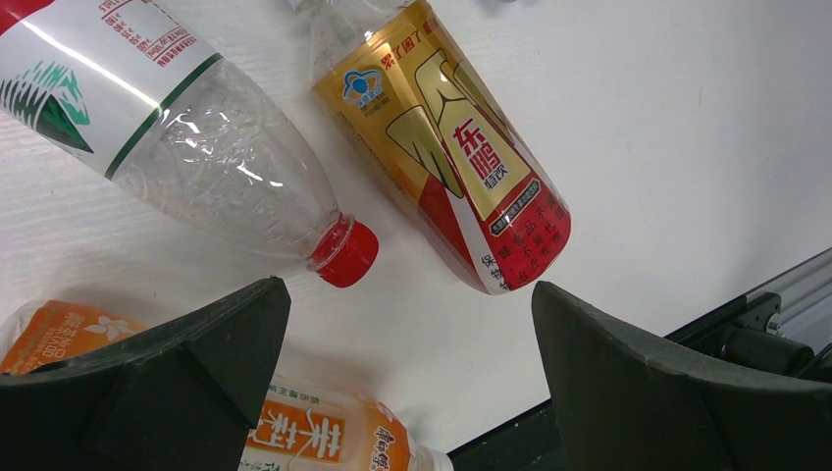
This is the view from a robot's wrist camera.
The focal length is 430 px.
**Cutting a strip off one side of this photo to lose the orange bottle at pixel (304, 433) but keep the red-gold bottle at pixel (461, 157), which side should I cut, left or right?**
left

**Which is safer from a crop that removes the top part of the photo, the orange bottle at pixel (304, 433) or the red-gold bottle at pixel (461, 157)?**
the orange bottle

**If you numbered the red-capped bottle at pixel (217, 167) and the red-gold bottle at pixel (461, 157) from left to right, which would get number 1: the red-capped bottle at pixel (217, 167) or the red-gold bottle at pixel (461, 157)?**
the red-capped bottle

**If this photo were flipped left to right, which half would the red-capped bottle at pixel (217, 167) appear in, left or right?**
right

